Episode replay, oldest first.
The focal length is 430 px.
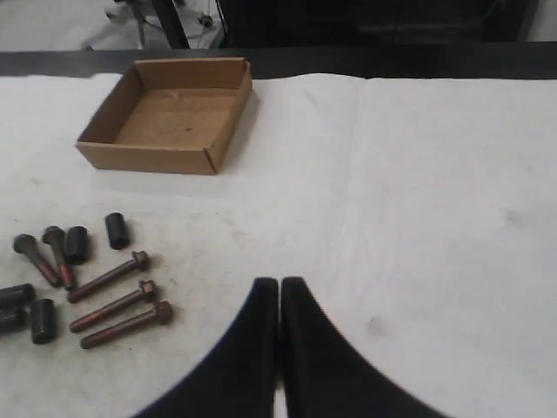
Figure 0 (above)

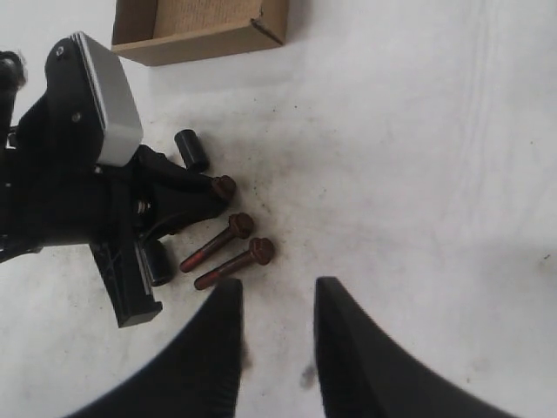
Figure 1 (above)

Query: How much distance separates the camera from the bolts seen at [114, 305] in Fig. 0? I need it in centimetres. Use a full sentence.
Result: The distance between the lens and the bolts seen at [114, 305] in Fig. 0 is 35.9 cm.
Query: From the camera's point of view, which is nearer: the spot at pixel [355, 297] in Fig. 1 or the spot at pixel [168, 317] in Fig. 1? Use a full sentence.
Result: In the depth comparison of the spot at pixel [355, 297] in Fig. 1 and the spot at pixel [168, 317] in Fig. 1, the closer one is the spot at pixel [355, 297] in Fig. 1.
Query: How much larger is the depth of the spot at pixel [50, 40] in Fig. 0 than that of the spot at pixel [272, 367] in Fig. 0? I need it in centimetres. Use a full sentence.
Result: Along the optical axis, the spot at pixel [50, 40] in Fig. 0 is offset behind the spot at pixel [272, 367] in Fig. 0 by 226.2 cm.
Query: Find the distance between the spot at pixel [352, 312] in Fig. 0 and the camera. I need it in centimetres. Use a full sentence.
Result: The estimated depth of the spot at pixel [352, 312] in Fig. 0 from the camera is 33.0 cm.
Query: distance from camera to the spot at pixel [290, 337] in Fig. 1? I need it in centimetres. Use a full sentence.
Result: From where the picture was taken, the spot at pixel [290, 337] in Fig. 1 is about 28.8 cm away.
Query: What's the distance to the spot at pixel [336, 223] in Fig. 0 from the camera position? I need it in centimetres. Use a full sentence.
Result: Measured from the camera, the spot at pixel [336, 223] in Fig. 0 is 38.4 cm away.
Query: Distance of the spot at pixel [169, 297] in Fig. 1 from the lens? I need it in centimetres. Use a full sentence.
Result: The distance from the camera to the spot at pixel [169, 297] in Fig. 1 is 35.0 cm.
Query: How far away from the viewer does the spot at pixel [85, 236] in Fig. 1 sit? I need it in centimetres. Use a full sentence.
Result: The image puts the spot at pixel [85, 236] in Fig. 1 at a depth of 24.3 cm.
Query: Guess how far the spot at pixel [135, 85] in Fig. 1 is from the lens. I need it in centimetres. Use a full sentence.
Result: The spot at pixel [135, 85] in Fig. 1 appears at a camera distance of 41.1 cm.
